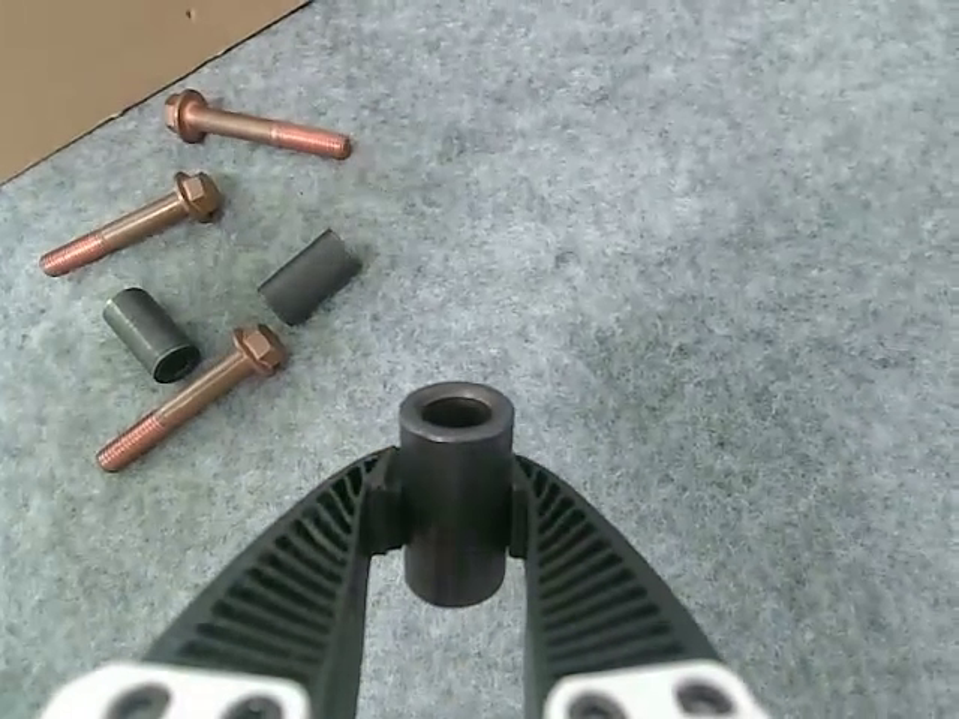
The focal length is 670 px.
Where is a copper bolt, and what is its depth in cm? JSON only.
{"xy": [261, 352], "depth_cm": 23.1}
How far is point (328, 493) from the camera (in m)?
0.111
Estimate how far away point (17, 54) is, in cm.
24.3
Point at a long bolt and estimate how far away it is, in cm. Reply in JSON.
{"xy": [191, 119], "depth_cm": 26.8}
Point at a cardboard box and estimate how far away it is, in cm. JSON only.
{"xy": [81, 60], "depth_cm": 25.8}
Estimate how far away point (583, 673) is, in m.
0.079
